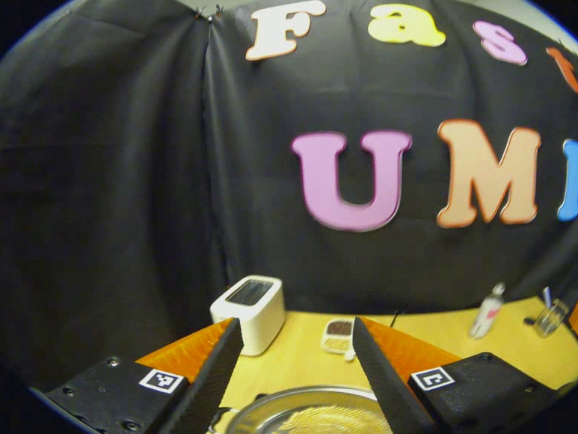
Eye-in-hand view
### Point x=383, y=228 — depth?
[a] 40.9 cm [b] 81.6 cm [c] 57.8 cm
[c] 57.8 cm

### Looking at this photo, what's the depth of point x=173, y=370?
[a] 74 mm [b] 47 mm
[a] 74 mm

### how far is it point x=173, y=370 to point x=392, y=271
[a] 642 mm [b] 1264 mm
[a] 642 mm

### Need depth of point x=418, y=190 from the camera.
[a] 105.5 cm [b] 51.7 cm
[b] 51.7 cm

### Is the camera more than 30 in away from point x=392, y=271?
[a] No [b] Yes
[a] No

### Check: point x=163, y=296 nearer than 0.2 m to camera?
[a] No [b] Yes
[a] No

